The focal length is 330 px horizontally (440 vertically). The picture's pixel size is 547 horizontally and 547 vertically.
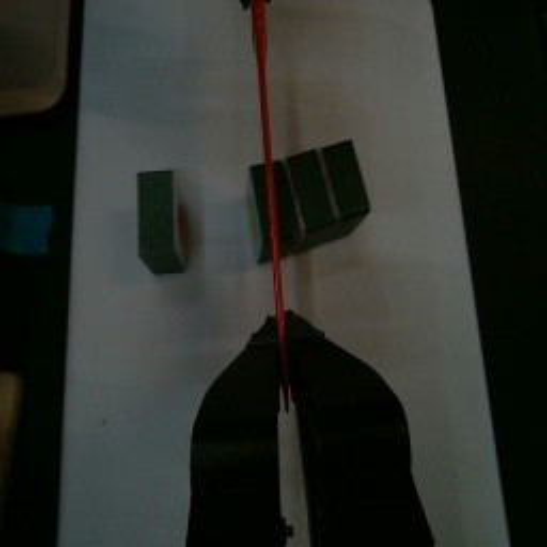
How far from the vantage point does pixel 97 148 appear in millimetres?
193

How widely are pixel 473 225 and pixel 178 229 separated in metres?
0.18

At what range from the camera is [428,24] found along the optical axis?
22.7 cm

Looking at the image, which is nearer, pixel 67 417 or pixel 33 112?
pixel 67 417

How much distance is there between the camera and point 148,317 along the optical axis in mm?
182

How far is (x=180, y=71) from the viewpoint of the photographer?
0.20m

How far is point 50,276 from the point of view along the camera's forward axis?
0.593ft

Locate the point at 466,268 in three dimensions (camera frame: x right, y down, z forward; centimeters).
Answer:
(12.1, -0.5, 20.4)

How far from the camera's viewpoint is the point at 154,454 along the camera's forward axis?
17.3 cm

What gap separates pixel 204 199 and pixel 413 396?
0.15 meters

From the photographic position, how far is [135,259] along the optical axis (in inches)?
7.33

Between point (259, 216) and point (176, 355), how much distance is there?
0.242 ft

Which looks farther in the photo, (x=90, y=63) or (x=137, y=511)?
(x=90, y=63)

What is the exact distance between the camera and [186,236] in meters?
0.19

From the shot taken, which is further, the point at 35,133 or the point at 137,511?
the point at 35,133

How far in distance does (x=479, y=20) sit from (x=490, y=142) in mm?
71

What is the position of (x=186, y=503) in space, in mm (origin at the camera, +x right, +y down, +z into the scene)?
(-45, 88, 171)

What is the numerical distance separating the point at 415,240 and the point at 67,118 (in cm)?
21.8

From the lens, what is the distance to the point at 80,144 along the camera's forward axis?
193mm

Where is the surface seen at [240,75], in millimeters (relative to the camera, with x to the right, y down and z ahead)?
(-21, -97, 208)

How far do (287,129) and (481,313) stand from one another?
0.484 feet
